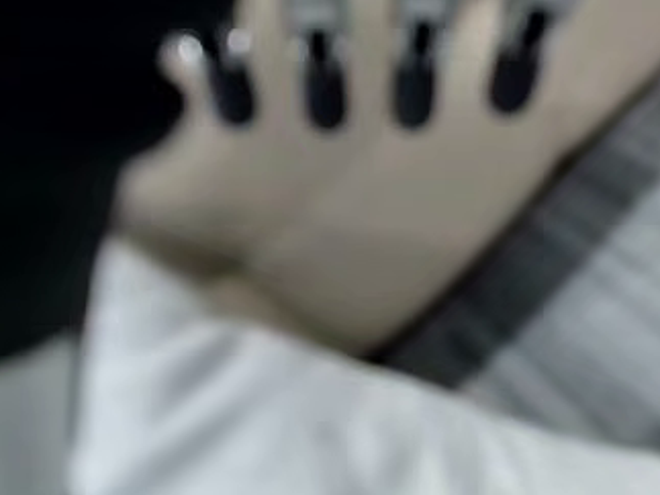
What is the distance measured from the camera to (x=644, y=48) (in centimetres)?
47.3

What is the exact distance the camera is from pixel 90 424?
1.012 ft

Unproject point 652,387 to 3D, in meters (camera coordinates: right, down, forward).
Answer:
(0.217, 0.094, 0.423)

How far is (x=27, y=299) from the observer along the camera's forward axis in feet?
0.229

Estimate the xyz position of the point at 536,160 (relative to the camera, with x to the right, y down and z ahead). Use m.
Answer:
(0.166, -0.070, 0.504)

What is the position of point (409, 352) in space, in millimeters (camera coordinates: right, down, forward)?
(69, 90, 553)

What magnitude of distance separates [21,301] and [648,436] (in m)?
0.435

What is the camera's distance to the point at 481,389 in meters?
0.498

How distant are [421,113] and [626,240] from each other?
0.375m

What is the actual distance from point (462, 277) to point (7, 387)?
0.501m

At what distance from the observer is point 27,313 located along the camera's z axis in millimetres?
71

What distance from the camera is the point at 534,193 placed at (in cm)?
53.8

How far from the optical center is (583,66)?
1.503 ft

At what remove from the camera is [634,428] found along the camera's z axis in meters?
0.420

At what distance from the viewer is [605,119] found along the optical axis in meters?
0.521
